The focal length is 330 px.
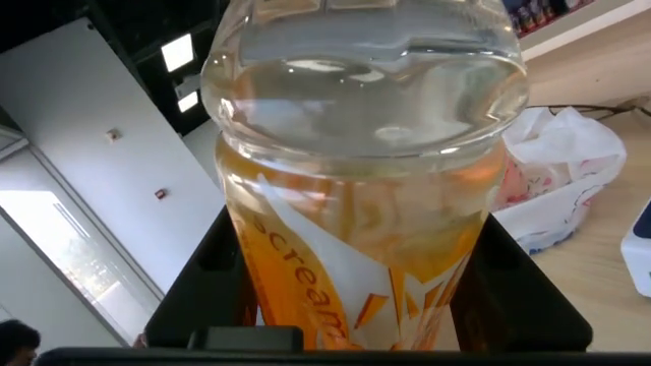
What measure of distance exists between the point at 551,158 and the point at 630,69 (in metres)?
0.302

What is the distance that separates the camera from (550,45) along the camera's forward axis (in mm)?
551

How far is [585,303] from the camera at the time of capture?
325 millimetres

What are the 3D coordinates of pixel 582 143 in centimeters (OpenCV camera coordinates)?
(32.5, -5.0, 41.6)

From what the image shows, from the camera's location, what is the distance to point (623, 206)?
1.285 feet

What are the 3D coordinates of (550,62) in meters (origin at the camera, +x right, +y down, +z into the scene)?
(0.457, -0.244, 0.664)

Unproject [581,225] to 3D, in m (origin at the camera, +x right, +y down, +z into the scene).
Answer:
(0.318, 0.051, 0.408)

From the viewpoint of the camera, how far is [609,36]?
0.561m

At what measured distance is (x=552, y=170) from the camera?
0.495 m

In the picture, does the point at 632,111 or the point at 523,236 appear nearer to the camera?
the point at 523,236

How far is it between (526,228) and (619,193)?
124mm

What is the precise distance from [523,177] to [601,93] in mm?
284

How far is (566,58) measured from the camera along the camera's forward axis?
0.637 m

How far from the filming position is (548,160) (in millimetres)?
453

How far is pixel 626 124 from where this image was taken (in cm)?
52.9

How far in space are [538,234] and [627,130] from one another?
276 millimetres

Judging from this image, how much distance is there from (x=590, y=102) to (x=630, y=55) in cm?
11.4

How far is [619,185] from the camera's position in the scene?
0.424 meters

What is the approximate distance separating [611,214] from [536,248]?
92mm
